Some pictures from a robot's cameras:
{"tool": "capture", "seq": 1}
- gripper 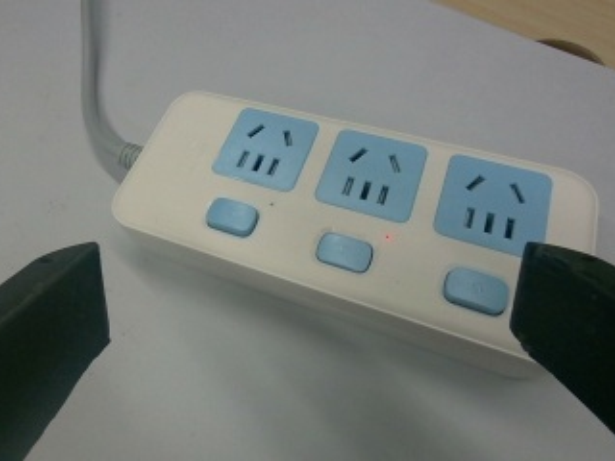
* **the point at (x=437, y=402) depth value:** 148 millimeters
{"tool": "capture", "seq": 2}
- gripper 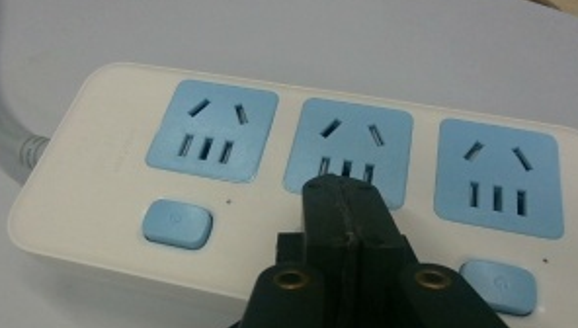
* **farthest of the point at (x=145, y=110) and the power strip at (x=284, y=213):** The point at (x=145, y=110)
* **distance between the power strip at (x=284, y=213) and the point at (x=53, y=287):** 84 millimeters
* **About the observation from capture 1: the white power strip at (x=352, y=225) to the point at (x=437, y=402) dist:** 67 millimeters
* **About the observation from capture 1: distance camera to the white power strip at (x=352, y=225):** 147 millimeters
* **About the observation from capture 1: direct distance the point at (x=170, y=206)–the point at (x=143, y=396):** 72 millimeters
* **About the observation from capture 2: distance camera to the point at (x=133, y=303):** 134 millimeters
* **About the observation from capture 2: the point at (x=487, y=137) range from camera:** 125 millimeters
